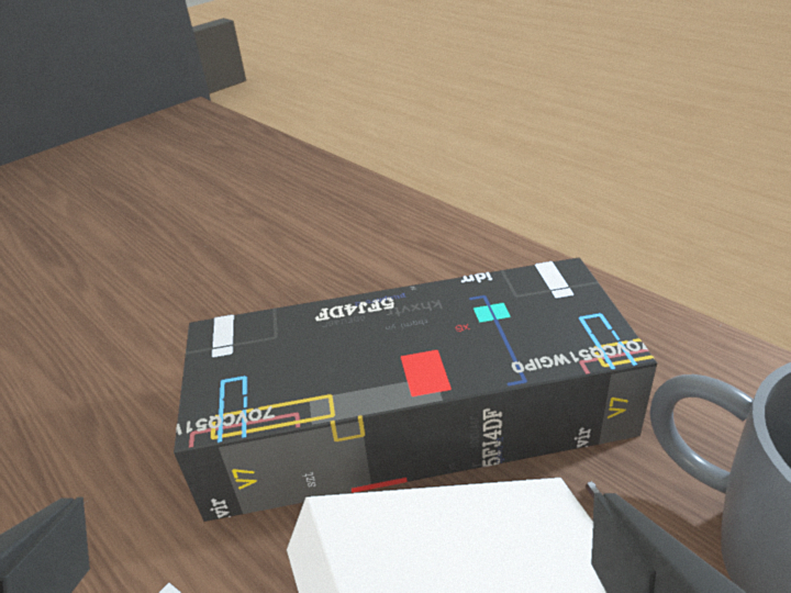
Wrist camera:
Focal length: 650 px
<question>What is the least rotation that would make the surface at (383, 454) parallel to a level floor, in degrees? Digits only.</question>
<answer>90</answer>
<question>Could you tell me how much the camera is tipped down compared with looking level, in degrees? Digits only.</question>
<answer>37</answer>
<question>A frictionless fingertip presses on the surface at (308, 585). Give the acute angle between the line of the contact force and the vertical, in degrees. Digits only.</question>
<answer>66</answer>
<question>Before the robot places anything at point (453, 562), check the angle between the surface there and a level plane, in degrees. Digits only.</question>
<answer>24</answer>
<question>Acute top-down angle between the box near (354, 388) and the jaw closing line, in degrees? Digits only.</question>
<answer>9</answer>
